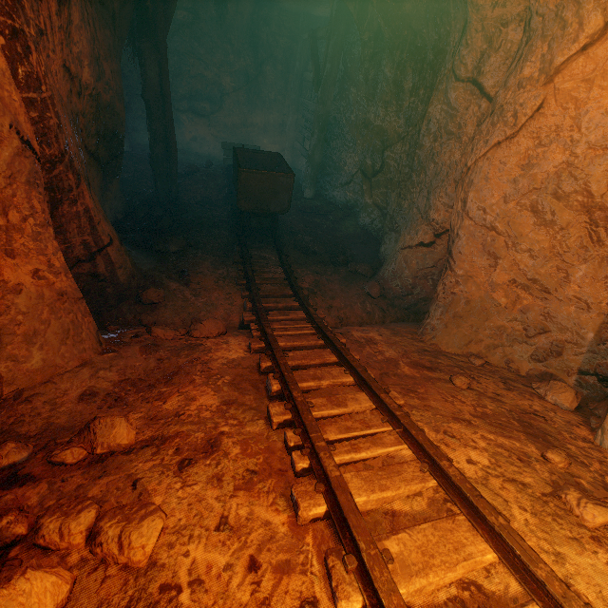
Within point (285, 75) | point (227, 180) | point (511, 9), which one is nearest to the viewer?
point (511, 9)

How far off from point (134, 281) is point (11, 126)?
216 centimetres

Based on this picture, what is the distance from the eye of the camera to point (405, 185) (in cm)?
610

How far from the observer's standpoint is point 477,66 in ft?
13.3

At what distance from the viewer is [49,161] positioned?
291 centimetres

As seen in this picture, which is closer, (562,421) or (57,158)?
(562,421)

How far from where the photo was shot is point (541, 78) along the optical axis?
3209 mm

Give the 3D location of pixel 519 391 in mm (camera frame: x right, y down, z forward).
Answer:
(2223, 908, 3141)

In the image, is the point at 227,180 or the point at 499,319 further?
the point at 227,180

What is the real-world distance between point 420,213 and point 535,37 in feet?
7.92

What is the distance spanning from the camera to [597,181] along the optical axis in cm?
288

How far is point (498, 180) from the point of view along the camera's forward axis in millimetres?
3711

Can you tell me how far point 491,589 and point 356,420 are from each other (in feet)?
3.77

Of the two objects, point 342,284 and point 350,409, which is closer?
point 350,409

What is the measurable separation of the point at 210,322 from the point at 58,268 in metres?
1.60

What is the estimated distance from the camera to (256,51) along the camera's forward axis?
32.6 feet

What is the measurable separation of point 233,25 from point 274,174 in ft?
23.8

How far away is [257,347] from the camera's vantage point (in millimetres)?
3469

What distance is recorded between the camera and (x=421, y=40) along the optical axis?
5.11 m

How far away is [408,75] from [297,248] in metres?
3.72

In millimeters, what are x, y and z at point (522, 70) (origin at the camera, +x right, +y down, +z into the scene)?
(2485, -2658, 3465)

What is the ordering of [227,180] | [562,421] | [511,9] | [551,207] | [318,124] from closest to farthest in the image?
[562,421] → [551,207] → [511,9] → [318,124] → [227,180]

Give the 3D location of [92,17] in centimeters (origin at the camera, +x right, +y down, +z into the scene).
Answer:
(-274, -372, 395)
